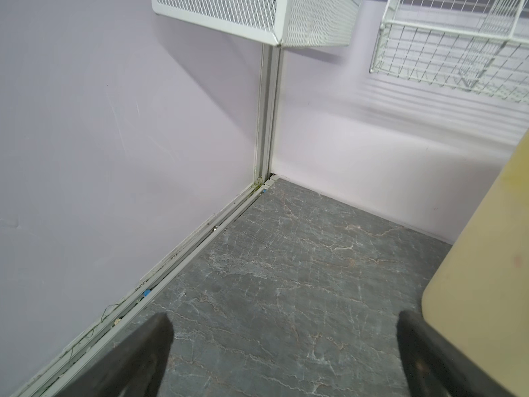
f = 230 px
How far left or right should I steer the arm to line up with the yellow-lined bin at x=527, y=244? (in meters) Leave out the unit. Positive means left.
-0.200
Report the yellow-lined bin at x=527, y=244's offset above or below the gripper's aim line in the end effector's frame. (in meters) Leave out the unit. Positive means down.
0.025
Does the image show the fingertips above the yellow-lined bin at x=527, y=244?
no
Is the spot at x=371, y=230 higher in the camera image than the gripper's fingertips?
yes
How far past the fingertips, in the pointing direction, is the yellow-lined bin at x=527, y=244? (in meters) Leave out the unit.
0.082
